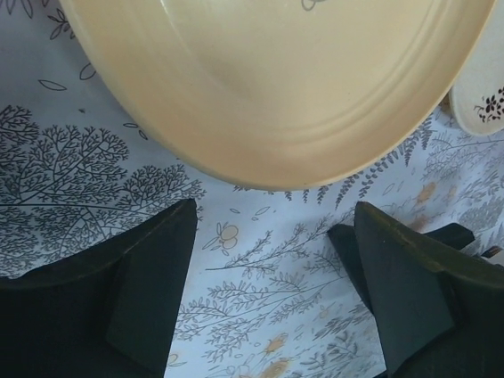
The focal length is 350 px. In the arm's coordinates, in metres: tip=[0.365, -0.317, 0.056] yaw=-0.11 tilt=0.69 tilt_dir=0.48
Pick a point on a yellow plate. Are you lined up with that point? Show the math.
Yellow plate: at (278, 66)
Spot straight below the gripper: (235, 174)
Offset right in the picture ≈ 0.020 m
Offset up in the picture ≈ 0.053 m
Picture right, in the arm's axes = (cos(yaw), sin(yaw)) = (cos(-0.11), sin(-0.11)) = (0.994, -0.110)
Picture up, in the arm's axes = (-sin(yaw), cos(yaw)) = (0.110, 0.994)
Move = offset right · picture right + offset up · picture up = 0.020 · (0.994, -0.110) + 0.053 · (0.110, 0.994) = (0.026, 0.050) m
Target = tip + move = (0.365, -0.317) + (0.026, 0.050) = (0.391, -0.267) m
Length of the move = √(0.026² + 0.050²) = 0.056 m
Lined up (within 0.02 m)? 0.056 ≥ 0.02, so no
